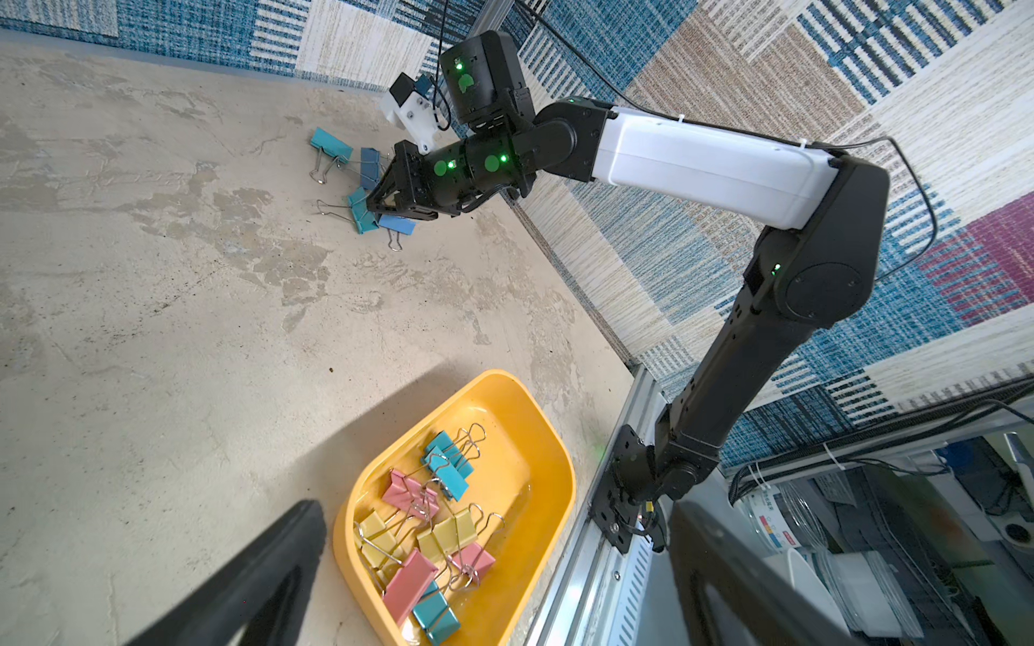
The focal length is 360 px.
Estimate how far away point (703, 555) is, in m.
0.08
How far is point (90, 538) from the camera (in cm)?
21.6
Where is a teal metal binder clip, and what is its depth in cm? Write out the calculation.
Pixel: (328, 146)
Edges: (311, 178), (336, 138)
Apparent size = √((336 − 311)² + (178 − 138)²) = 47 px
Actual size ≈ 6.7 cm
Distance = focal length × actual size ÷ apparent size = 360 × 6.7 ÷ 47 = 51.3 cm
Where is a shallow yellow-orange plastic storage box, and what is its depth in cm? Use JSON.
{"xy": [522, 478], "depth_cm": 43.7}
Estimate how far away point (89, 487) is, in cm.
22.5
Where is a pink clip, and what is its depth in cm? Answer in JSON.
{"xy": [411, 582], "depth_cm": 28.3}
